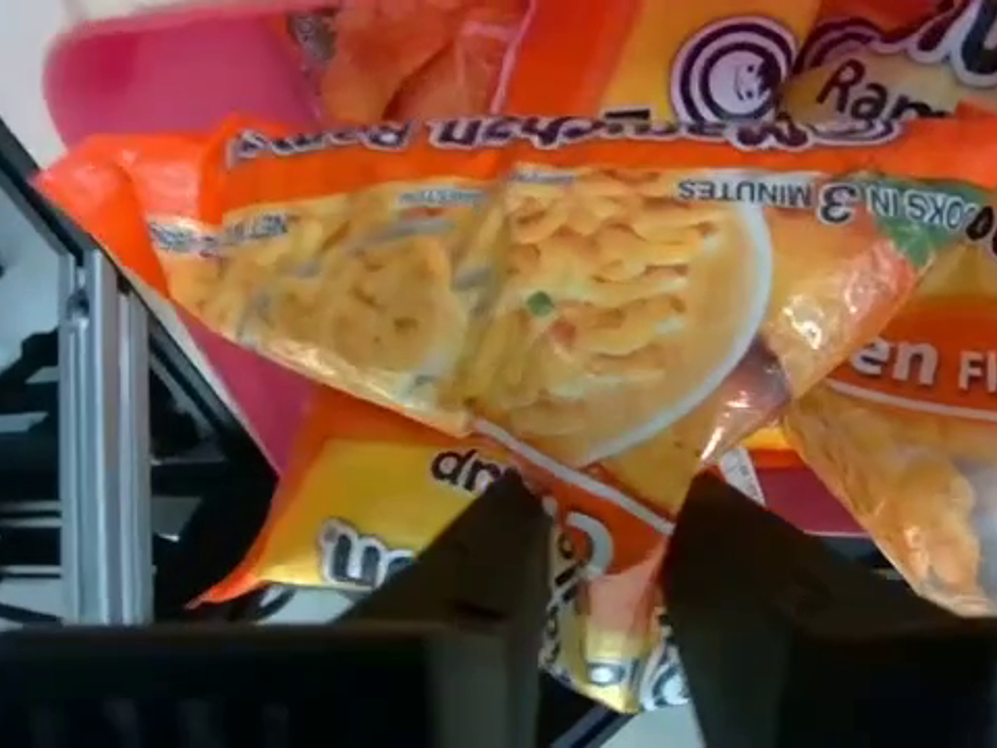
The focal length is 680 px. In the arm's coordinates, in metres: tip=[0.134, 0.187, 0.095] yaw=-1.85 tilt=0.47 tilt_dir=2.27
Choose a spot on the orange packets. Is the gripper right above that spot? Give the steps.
Orange packets: pixel (516, 294)
Going straight down, the gripper lands at: (615, 486)
Gap right in the image ≈ -0.015 m
Gap up in the image ≈ 0.036 m
Image right, in the arm's axes = (cos(yaw), sin(yaw)) = (cos(-1.85), sin(-1.85)) = (-0.276, -0.961)
Image up, in the arm's axes = (-sin(yaw), cos(yaw)) = (0.961, -0.276)
Move = gap right · image right + gap up · image up = -0.015 · (-0.276, -0.961) + 0.036 · (0.961, -0.276) = (0.039, 0.004) m
Goal = tip + move = (0.134, 0.187) + (0.039, 0.004) = (0.173, 0.191) m
Distance to move = √(0.039² + 0.004²) = 0.039 m
Lined up (within 0.02 m)? 0.039 ≥ 0.02, so no
